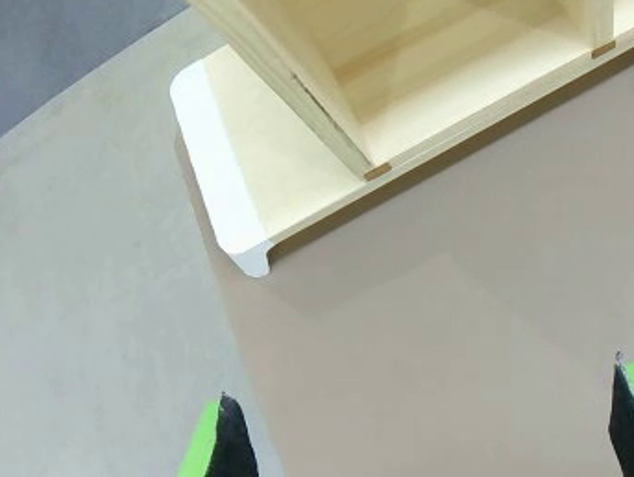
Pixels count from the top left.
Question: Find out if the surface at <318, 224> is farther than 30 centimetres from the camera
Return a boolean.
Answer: True

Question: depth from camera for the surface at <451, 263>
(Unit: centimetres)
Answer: 51.1

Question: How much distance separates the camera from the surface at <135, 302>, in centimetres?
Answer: 156.8

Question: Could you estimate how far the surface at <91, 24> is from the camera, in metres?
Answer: 1.888

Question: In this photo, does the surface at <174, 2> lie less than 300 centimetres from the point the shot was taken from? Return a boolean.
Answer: True

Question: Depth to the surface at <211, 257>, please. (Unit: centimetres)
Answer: 59.0

